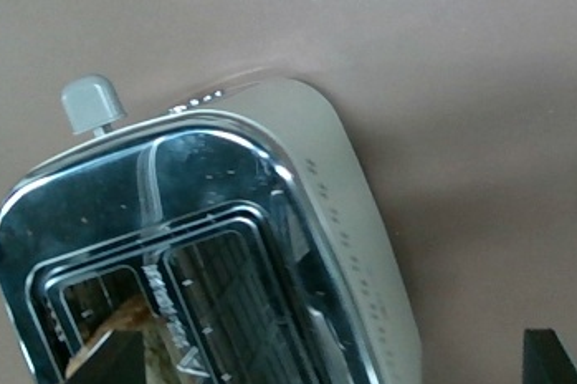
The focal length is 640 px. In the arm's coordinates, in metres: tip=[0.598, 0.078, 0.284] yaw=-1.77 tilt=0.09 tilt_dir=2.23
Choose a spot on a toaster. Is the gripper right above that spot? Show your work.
Toaster: at (339, 244)
Going straight down, the gripper lands at: (387, 122)
Offset right in the picture ≈ -0.014 m
Offset up in the picture ≈ -0.024 m
Picture right, in the arm's axes = (cos(yaw), sin(yaw)) = (cos(-1.77), sin(-1.77)) = (-0.198, -0.980)
Picture up, in the arm's axes = (-sin(yaw), cos(yaw)) = (0.980, -0.198)
Move = offset right × picture right + offset up × picture up = -0.014 × (-0.198, -0.980) + (-0.024) × (0.980, -0.198) = (-0.021, 0.018) m
Target = tip + move = (0.598, 0.078) + (-0.021, 0.018) = (0.577, 0.096) m
Distance to move = √((-0.021)² + 0.018²) = 0.028 m
Lined up (within 0.02 m)? 0.028 ≥ 0.02, so no
